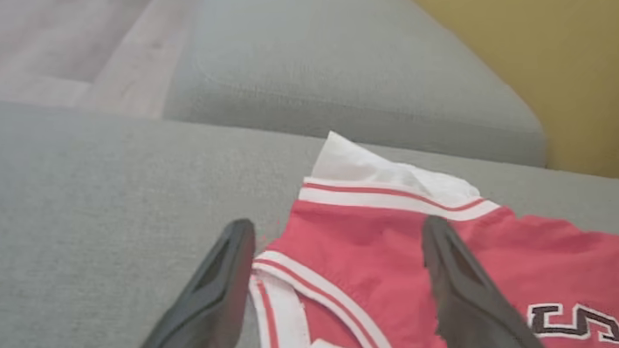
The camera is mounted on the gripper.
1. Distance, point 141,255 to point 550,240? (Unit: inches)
10.2
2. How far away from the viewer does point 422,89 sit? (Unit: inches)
23.8
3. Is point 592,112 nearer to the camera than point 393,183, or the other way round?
point 393,183
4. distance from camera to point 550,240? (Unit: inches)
11.1
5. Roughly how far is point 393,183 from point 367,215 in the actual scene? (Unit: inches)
1.1
